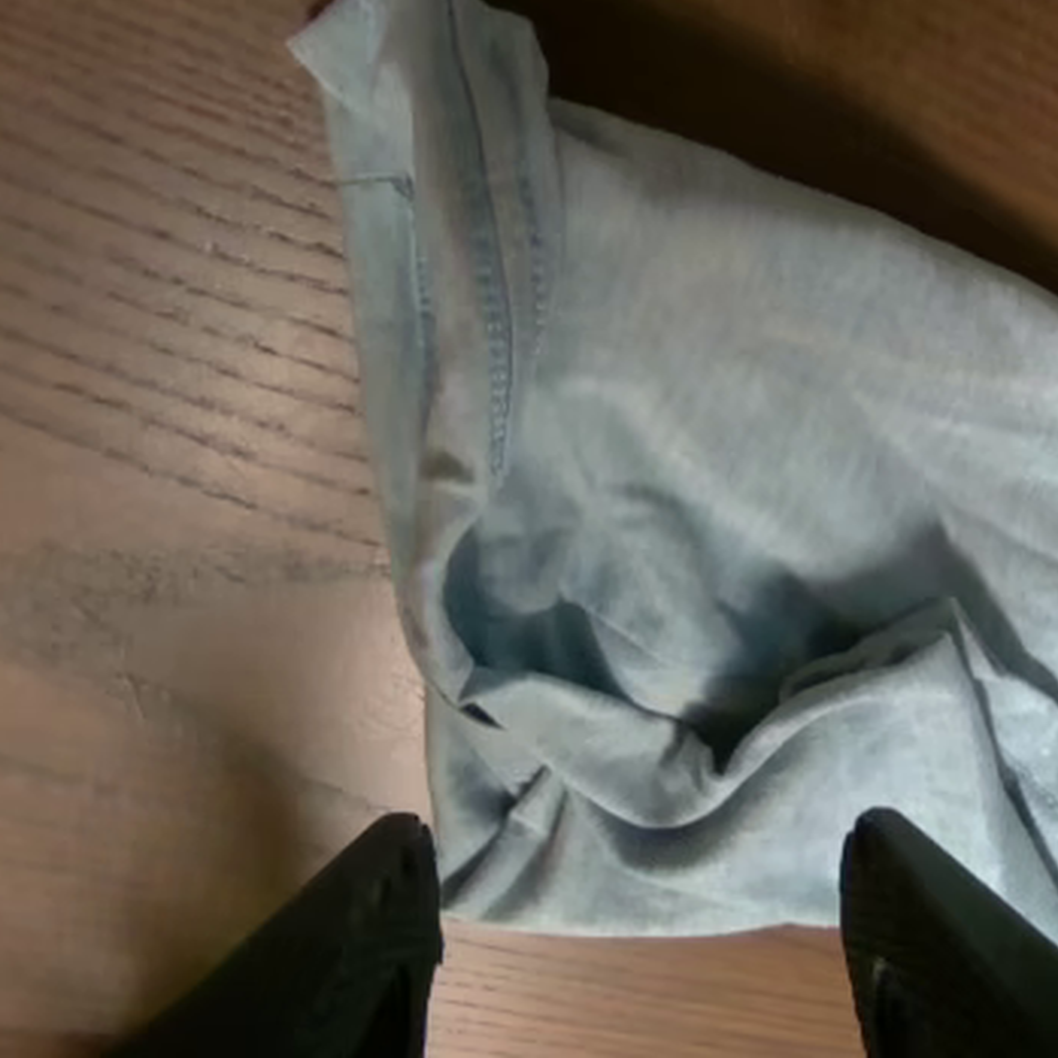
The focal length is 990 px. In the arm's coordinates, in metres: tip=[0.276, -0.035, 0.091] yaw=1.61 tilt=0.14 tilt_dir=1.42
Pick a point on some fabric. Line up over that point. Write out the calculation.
Fabric: at (853, 544)
Where the gripper would land: (564, 447)
Offset right in the picture ≈ 0.058 m
Offset up in the picture ≈ -0.024 m
Picture right, in the arm's axes = (cos(yaw), sin(yaw)) = (cos(1.61), sin(1.61)) = (-0.039, 0.999)
Picture up, in the arm's axes = (-sin(yaw), cos(yaw)) = (-0.999, -0.039)
Move = offset right × picture right + offset up × picture up = 0.058 × (-0.039, 0.999) + (-0.024) × (-0.999, -0.039) = (0.022, 0.059) m
Target = tip + move = (0.276, -0.035) + (0.022, 0.059) = (0.298, 0.024) m
Distance to move = √(0.022² + 0.059²) = 0.063 m
Lined up to begin with (within 0.02 m)? 0.063 ≥ 0.02, so no
